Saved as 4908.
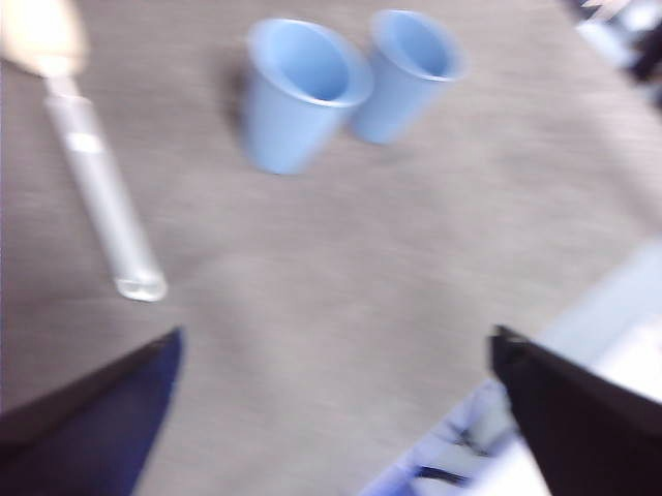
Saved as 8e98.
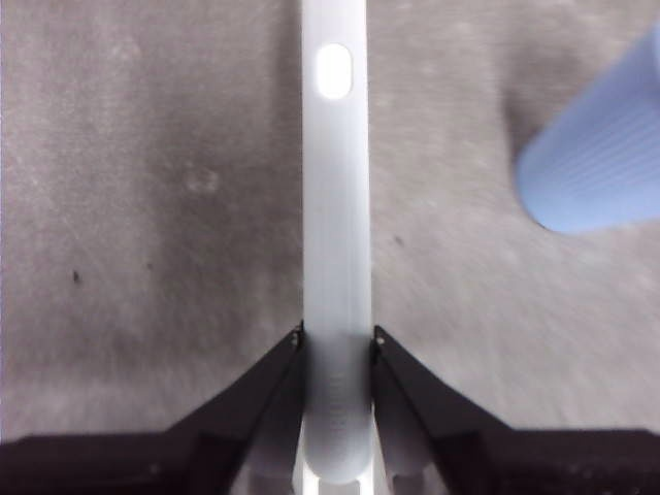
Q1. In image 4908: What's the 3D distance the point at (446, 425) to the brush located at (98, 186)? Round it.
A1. I get 32 cm.

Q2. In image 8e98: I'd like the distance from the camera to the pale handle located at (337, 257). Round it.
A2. 12 cm.

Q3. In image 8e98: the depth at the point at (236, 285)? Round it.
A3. About 21 cm.

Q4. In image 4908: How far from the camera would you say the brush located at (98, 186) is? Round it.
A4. I'd say 34 cm.

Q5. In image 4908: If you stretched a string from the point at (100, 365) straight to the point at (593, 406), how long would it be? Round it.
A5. My estimate is 29 cm.

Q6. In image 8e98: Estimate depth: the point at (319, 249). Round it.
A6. Roughly 12 cm.

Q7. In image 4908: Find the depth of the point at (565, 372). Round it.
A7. I'd say 10 cm.

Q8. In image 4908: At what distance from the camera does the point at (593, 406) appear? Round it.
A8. I'd say 9 cm.

